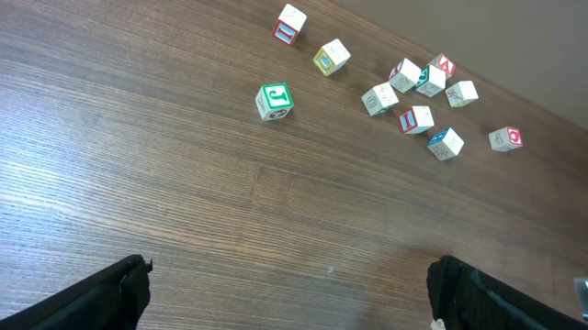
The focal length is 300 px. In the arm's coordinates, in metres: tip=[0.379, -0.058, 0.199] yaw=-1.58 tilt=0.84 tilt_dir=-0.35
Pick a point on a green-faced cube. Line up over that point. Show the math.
Green-faced cube: at (274, 101)
Going straight down, the gripper lands at: (214, 266)
Gap right in the image: about 0.044 m
Gap up in the image: about 0.170 m
Image right, in the arm's axes = (cos(yaw), sin(yaw)) = (cos(-1.58), sin(-1.58)) = (-0.009, -1.000)
Image up, in the arm's axes = (-sin(yaw), cos(yaw)) = (1.000, -0.009)
Move = gap right * image right + gap up * image up = 0.044 * (-0.009, -1.000) + 0.170 * (1.000, -0.009) = (0.170, -0.046) m
Target = tip + move = (0.379, -0.058) + (0.170, -0.046) = (0.549, -0.104) m
Distance to move = sqrt(0.170^2 + (-0.046)^2) = 0.176 m
Lined up before the move (within 0.02 m)? 0.176 >= 0.02, so no
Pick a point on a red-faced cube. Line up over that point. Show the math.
Red-faced cube: at (292, 17)
Going straight down, the gripper lands at: (214, 266)
Gap right in the image: about 0.063 m
Gap up in the image: about 0.291 m
Image right, in the arm's axes = (cos(yaw), sin(yaw)) = (cos(-1.58), sin(-1.58)) = (-0.009, -1.000)
Image up, in the arm's axes = (-sin(yaw), cos(yaw)) = (1.000, -0.009)
Move = gap right * image right + gap up * image up = 0.063 * (-0.009, -1.000) + 0.291 * (1.000, -0.009) = (0.290, -0.066) m
Target = tip + move = (0.379, -0.058) + (0.290, -0.066) = (0.669, -0.124) m
Distance to move = sqrt(0.290^2 + (-0.066)^2) = 0.297 m
Lined up before the move (within 0.02 m)? 0.297 >= 0.02, so no
